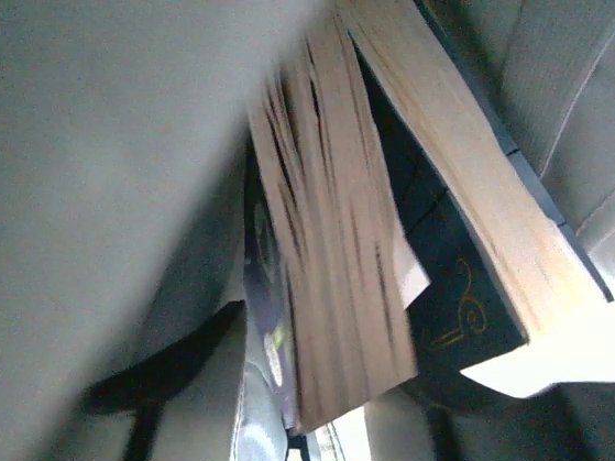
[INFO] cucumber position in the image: No cucumber in this image.
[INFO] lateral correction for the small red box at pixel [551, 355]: Small red box not found.
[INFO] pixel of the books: [339, 253]
